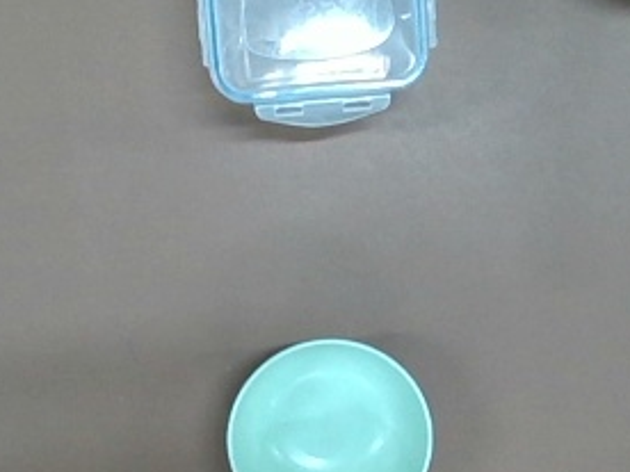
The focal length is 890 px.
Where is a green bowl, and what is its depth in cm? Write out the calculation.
Pixel: (329, 434)
Endpoints: (229, 440), (432, 440)
Size in the image = 432 − 229 = 203 px
Actual size ≈ 13.7 cm
Depth = focal length × actual size / size in the image = 890 × 13.7 / 203 = 60.1 cm
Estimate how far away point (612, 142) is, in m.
0.597
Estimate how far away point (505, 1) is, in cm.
58.3
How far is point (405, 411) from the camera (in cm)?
60.4
